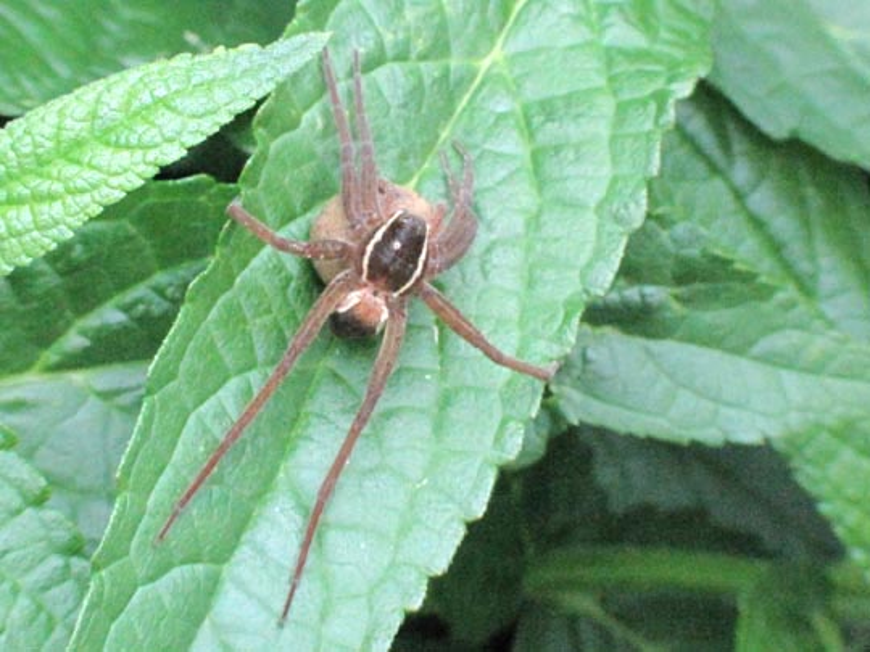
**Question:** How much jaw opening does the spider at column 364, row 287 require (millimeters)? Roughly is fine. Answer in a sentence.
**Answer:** It measures about 35 millimeters.

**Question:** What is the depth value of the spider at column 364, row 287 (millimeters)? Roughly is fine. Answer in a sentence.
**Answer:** Its depth is about 193 millimeters.

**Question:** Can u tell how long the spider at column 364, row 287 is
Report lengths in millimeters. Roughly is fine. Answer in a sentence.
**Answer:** It's about 56 millimeters long.

